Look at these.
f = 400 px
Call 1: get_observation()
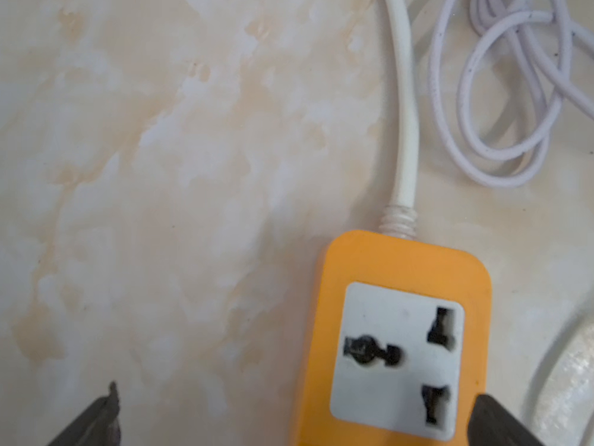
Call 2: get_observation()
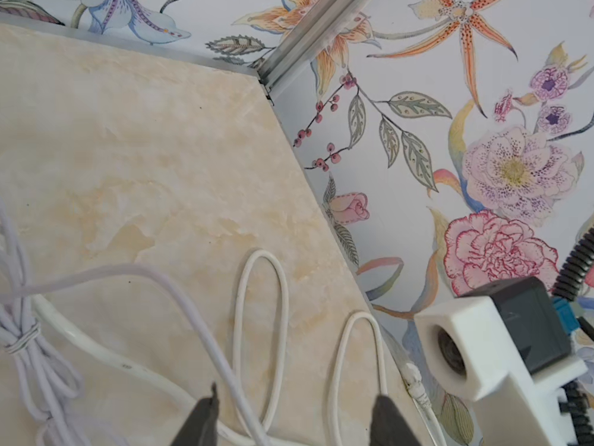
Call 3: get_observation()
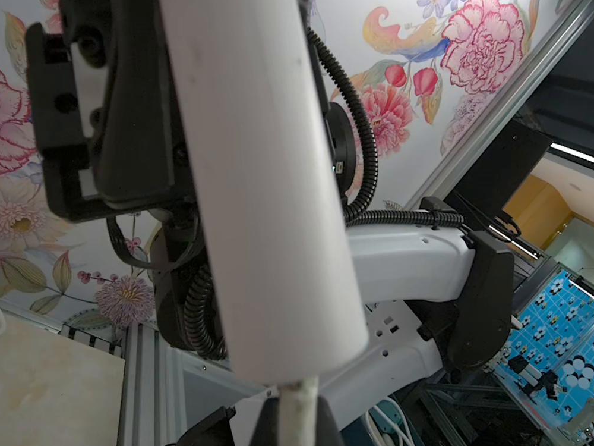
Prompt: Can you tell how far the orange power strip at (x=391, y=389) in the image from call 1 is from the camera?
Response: 0.106 meters

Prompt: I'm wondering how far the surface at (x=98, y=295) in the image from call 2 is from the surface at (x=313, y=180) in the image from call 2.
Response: 0.422 meters

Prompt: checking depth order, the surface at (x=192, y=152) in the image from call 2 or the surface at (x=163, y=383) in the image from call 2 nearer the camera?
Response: The surface at (x=163, y=383) in the image from call 2

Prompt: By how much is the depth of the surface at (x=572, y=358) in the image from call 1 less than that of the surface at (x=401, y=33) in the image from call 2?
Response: 0.407 meters

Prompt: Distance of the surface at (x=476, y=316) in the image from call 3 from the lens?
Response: 0.328 meters

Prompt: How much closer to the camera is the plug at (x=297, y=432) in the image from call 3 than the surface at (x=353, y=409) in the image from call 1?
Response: 0.035 meters

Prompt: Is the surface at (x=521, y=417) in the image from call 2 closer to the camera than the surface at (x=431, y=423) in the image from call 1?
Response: No

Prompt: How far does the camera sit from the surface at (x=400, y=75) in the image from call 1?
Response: 0.152 meters

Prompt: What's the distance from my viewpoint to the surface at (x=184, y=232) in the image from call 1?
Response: 0.147 meters

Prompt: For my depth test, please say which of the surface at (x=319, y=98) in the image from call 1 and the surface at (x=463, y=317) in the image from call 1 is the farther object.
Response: The surface at (x=319, y=98) in the image from call 1

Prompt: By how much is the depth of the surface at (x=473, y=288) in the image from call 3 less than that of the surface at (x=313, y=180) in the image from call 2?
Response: 0.349 meters

